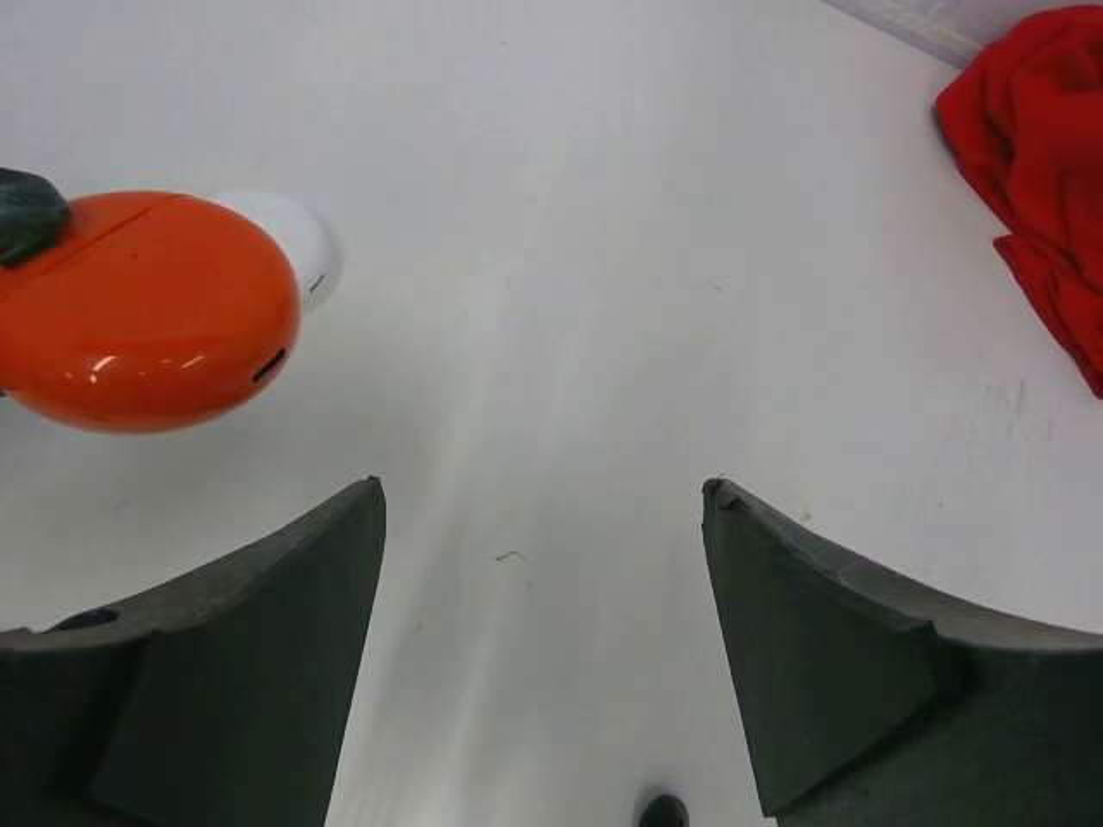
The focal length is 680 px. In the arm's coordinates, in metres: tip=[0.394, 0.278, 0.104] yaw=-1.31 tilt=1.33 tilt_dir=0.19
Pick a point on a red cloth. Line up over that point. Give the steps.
Red cloth: at (1021, 119)
Where the gripper would land: (476, 571)
Gap right in the image ≈ 0.264 m
Gap up in the image ≈ 0.233 m
Image right, in the arm's axes = (cos(yaw), sin(yaw)) = (cos(-1.31), sin(-1.31)) = (0.258, -0.966)
Image up, in the arm's axes = (-sin(yaw), cos(yaw)) = (0.966, 0.258)
Move = gap right × image right + gap up × image up = 0.264 × (0.258, -0.966) + 0.233 × (0.966, 0.258) = (0.293, -0.195) m
Goal = tip + move = (0.394, 0.278) + (0.293, -0.195) = (0.687, 0.083) m
Distance to move = √(0.293² + (-0.195)²) = 0.352 m
Lined up before the move (within 0.02 m)? 0.352 ≥ 0.02, so no
